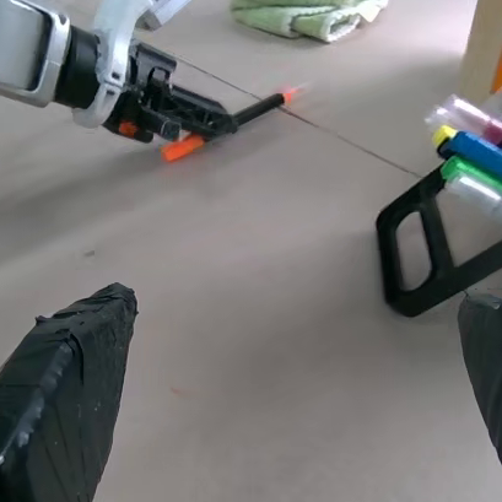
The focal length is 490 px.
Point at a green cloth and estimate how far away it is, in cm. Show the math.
Location: (320, 6)
Edge pixels: (231, 9), (382, 9)
Span in the image = 382 - 231 = 151 px
Actual span ≈ 16.9 cm
Depth = focal length * actual span / span in the image = 490 * 16.9 / 151 = 54.8 cm
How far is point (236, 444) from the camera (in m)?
0.214
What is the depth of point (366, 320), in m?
0.257
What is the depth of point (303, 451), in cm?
21.0
